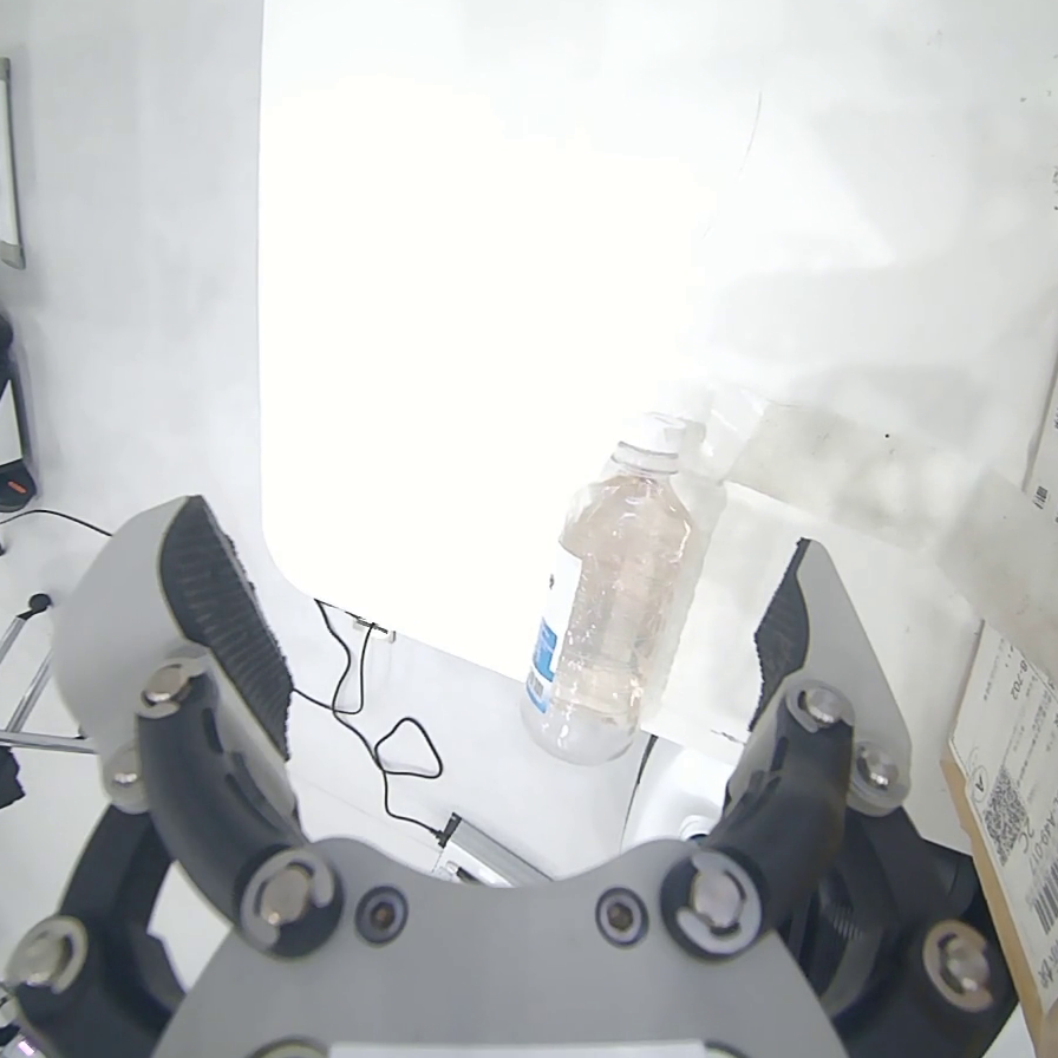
the bottle at (x=614, y=579) estimated length (centimetres) = 18
